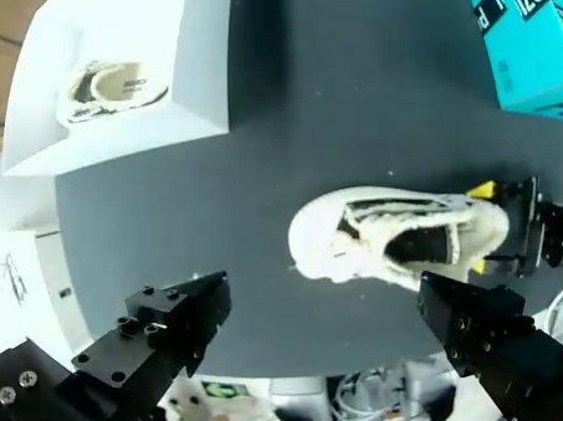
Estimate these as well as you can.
> How far is the spot at [481, 297] from me, looking through this camera in inches? No need to be exact. Leave out the unit.
3
> Depth reading at the spot at [242, 261] in inches? No need to be exact. Leave out the unit.
13
> Estimate the distance from the camera to the spot at [264, 93]. (Unit: inches) No need to be exact. Leave out the unit.
12
> Relative to the camera, is the spot at [492, 96] nearer than the spot at [518, 86]? (yes/no)
No.
> Find the real distance, not the image one, between the spot at [518, 86] and the spot at [242, 261]. (Unit: inches) No need to be exact. Leave out the unit.
17
